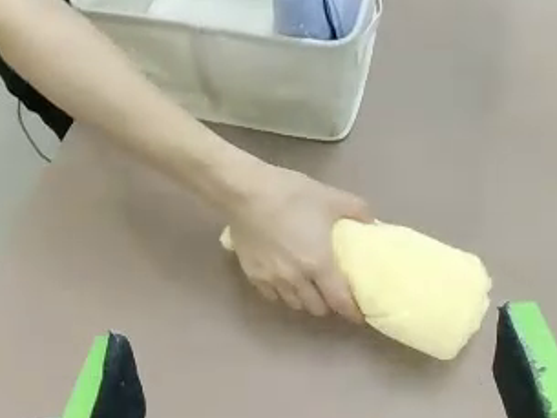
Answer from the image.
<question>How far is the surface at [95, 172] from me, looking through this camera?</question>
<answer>65.8 cm</answer>
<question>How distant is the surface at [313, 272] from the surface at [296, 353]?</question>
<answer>8.3 cm</answer>
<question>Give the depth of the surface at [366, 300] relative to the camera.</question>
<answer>53.4 cm</answer>
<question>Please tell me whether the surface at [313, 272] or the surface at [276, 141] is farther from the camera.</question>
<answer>The surface at [276, 141]</answer>
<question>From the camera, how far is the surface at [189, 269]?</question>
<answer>60.7 cm</answer>
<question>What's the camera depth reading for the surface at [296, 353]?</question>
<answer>56.9 cm</answer>
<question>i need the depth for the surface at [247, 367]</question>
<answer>56.3 cm</answer>
